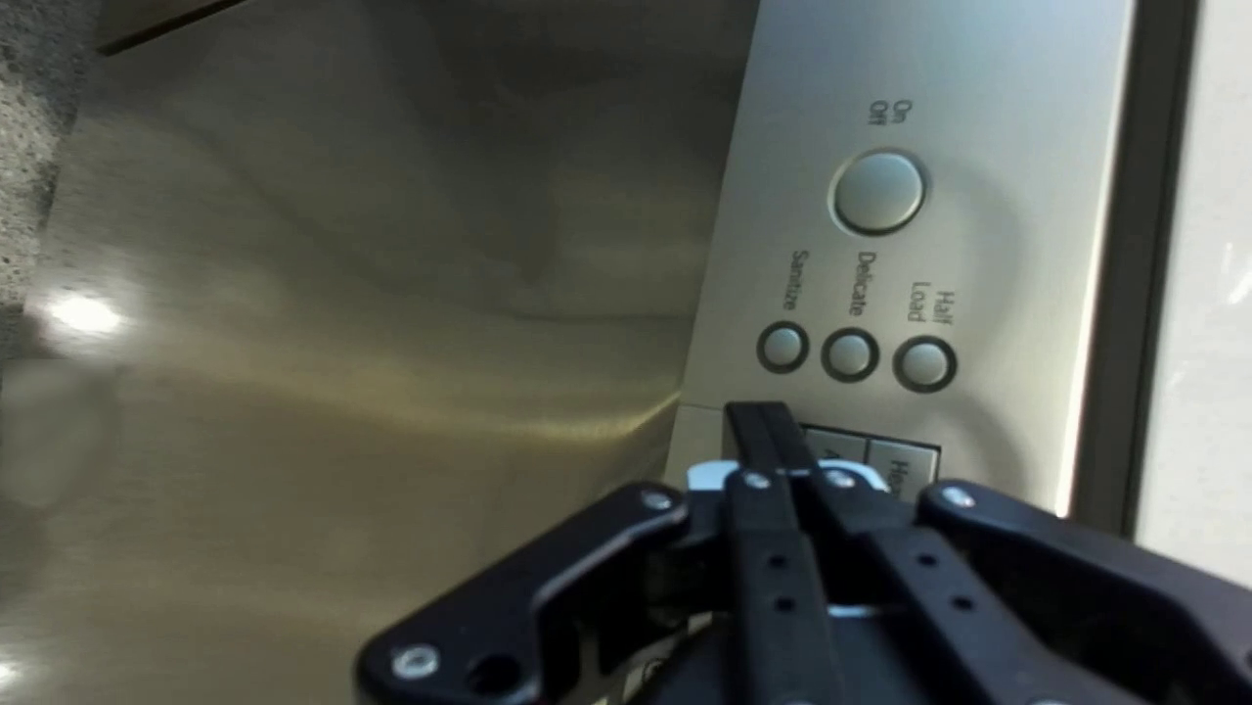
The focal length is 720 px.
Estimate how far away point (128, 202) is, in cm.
50.9
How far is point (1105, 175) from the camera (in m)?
0.160
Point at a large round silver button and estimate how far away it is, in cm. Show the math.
Location: (878, 192)
Opposite edges: (833, 192), (924, 192)
Span in the image = 924 − 833 = 91 px
Physical span ≈ 2.1 cm
Depth = focal length × physical span ÷ span in the image = 720 × 2.1 ÷ 91 = 16.6 cm
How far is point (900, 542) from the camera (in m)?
0.101
